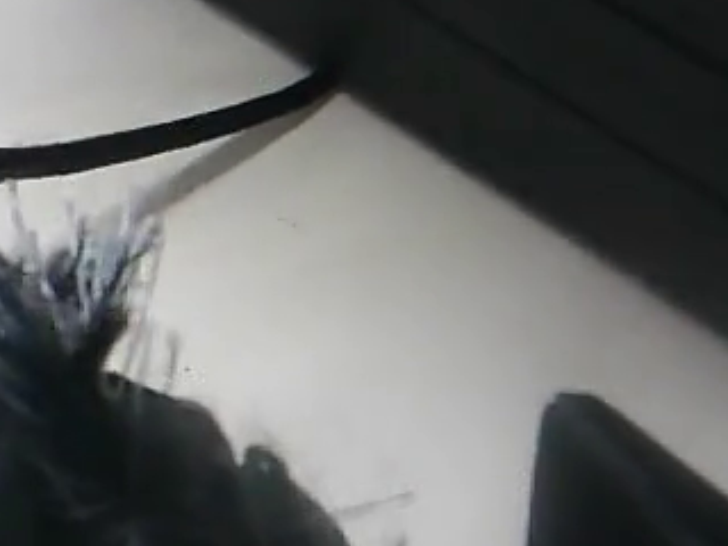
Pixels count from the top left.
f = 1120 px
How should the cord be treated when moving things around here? Gently, without pulling or snagging it.
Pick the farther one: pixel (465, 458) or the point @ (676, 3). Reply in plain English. In this photo, of pixel (465, 458) and the point @ (676, 3), the more distant one is pixel (465, 458).
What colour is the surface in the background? Pale grey or off-white.
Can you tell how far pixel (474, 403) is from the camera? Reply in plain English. The range from the camera to pixel (474, 403) is 269 mm.
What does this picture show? A blurry close-up of a pale surface with a cord running to a large dark object at the top right, a frayed, bristly tuft at the lower left and a dark angular shape at the lower right.
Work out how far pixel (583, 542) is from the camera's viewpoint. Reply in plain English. The z-distance from the camera to pixel (583, 542) is 105 mm.
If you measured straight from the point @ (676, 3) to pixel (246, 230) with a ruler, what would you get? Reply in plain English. The 3D distance between the point @ (676, 3) and pixel (246, 230) comes to 123 mm.
